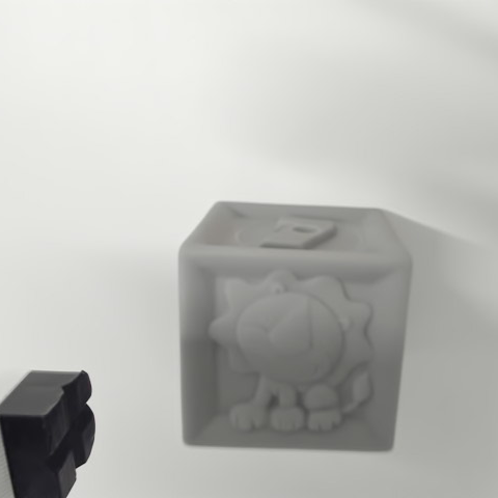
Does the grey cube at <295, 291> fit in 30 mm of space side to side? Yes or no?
No
